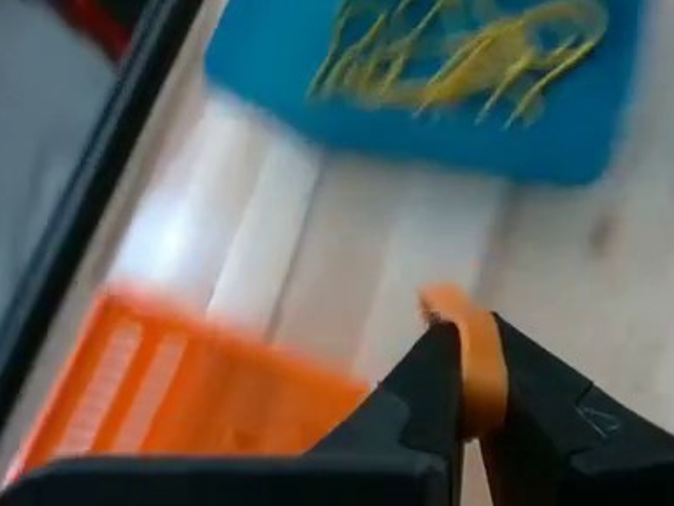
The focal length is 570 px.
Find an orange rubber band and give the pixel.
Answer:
[469, 346]

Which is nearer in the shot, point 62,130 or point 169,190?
point 169,190

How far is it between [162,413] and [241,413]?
0.142 ft

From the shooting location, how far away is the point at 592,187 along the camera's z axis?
0.236 m

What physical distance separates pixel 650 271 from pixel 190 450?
0.222 metres

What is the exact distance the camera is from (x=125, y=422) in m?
0.279

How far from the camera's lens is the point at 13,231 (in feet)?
5.800

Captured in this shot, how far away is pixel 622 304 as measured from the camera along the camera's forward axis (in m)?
0.217

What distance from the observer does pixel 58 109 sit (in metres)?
1.851

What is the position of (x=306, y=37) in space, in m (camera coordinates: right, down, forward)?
(-0.016, -0.117, 0.311)

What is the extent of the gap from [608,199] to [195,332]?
18.5cm

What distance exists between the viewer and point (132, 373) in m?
0.276

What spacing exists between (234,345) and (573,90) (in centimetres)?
18.8

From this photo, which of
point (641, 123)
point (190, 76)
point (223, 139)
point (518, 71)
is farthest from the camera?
point (190, 76)

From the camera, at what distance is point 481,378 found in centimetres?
8.0

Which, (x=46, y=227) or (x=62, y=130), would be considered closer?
(x=46, y=227)

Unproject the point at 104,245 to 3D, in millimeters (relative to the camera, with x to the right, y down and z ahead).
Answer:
(-133, -5, 352)

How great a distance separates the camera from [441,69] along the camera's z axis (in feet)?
0.925
